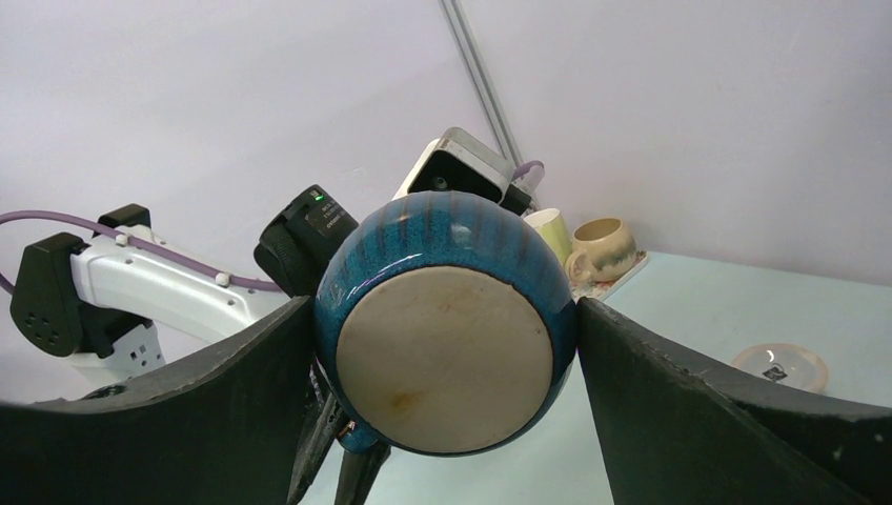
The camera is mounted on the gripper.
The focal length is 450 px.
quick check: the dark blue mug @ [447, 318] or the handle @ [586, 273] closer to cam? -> dark blue mug
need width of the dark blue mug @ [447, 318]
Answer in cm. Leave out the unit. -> 7.0
